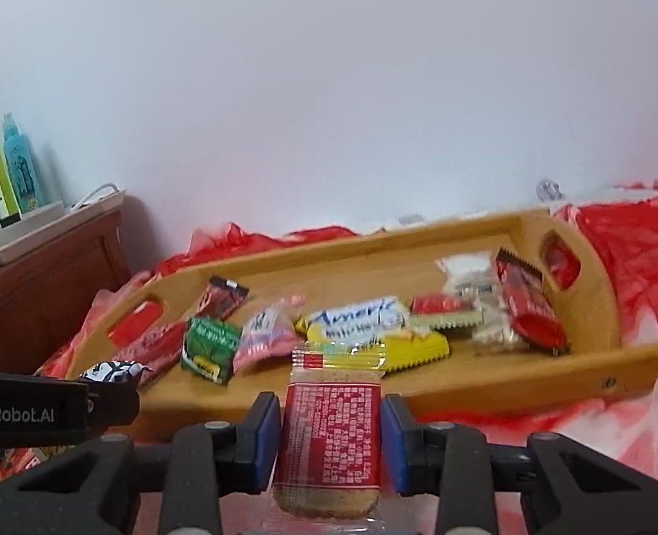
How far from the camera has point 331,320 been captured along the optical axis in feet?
0.965

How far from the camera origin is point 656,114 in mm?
565

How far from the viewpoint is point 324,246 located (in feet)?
1.517

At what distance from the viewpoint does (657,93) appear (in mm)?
553

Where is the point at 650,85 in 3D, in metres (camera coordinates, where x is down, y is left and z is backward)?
(-0.274, -0.472, -0.552)

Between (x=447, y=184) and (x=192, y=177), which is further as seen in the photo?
(x=192, y=177)

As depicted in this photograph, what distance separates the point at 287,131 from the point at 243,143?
2.81 inches

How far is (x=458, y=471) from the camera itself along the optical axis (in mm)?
76

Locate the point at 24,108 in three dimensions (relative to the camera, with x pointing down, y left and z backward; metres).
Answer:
(-0.307, 0.576, -0.737)

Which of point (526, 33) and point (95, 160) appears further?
point (95, 160)

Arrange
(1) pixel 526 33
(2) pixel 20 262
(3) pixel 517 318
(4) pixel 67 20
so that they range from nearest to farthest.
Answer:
(3) pixel 517 318
(2) pixel 20 262
(1) pixel 526 33
(4) pixel 67 20

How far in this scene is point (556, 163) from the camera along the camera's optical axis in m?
0.627

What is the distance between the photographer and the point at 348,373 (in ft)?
0.465

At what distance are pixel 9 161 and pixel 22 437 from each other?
2.518ft

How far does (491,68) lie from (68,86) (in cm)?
69.0

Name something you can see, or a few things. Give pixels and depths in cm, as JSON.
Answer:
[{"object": "biscuit", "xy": [330, 444], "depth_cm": 12.5}]

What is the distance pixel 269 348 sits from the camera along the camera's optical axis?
0.288 metres

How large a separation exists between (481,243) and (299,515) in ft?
1.134
